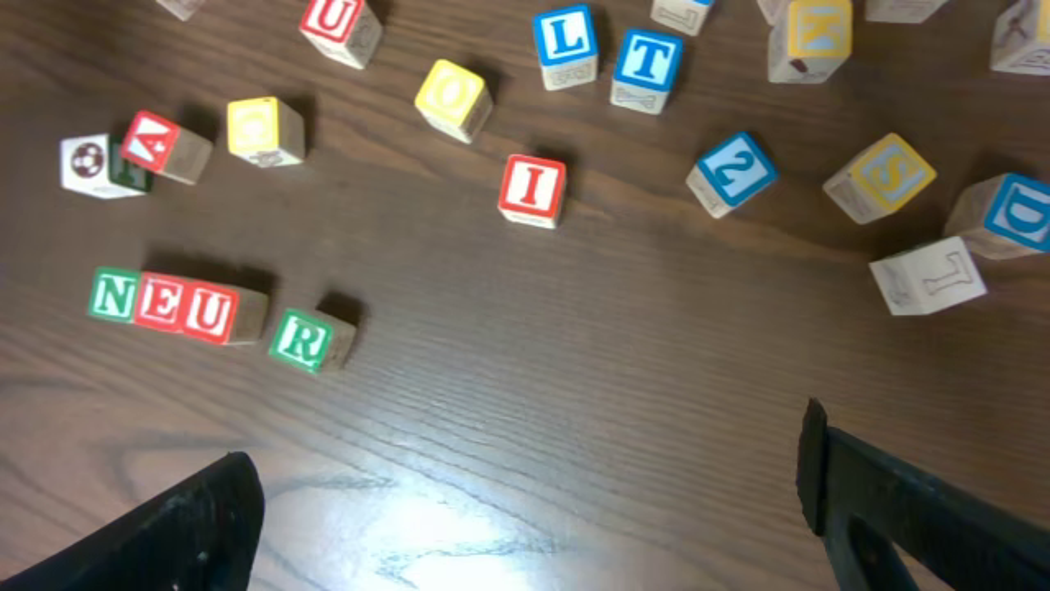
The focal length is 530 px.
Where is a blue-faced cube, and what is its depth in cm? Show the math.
Location: (734, 171)
Endpoints: (713, 151), (747, 200)
Apparent size = √((747 − 713)² + (200 − 151)²) = 60 px
Actual size ≈ 3.0 cm
Depth = focal length × actual size ÷ apparent size = 530 × 3.0 ÷ 60 = 26.5 cm
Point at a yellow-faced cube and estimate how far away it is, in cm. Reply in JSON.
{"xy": [268, 133], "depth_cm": 29.6}
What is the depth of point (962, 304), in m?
0.279
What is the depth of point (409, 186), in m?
0.317
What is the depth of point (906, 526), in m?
0.070
